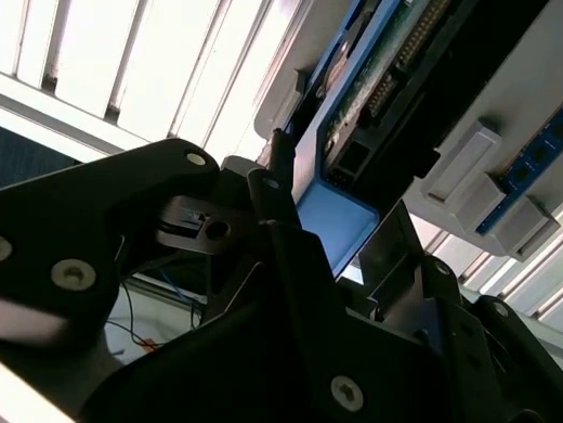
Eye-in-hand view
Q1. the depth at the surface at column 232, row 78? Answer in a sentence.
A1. Looking through the camera, the surface at column 232, row 78 is about 26 cm away.

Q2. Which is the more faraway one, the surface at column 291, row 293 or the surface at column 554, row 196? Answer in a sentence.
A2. Given the surface at column 291, row 293 and the surface at column 554, row 196, the farther one from the lens is the surface at column 554, row 196.

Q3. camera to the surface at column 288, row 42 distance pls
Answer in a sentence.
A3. The surface at column 288, row 42 has a depth from the camera of 24 cm.

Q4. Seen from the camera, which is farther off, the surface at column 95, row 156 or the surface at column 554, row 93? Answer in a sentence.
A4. Given the surface at column 95, row 156 and the surface at column 554, row 93, the farther one from the lens is the surface at column 95, row 156.

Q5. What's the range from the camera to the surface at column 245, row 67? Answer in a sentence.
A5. Relative to the camera, the surface at column 245, row 67 sits at a depth of 25 cm.

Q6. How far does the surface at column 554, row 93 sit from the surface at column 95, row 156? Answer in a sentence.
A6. Between the surface at column 95, row 156 and the surface at column 554, row 93, the distance is 29 cm.

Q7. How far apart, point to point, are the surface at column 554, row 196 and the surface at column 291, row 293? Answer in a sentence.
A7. From the surface at column 554, row 196 to the surface at column 291, row 293 it is 27 cm.

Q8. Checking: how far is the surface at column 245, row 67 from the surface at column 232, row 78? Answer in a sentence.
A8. The vector from the surface at column 245, row 67 to the surface at column 232, row 78 has a length of 1 cm.

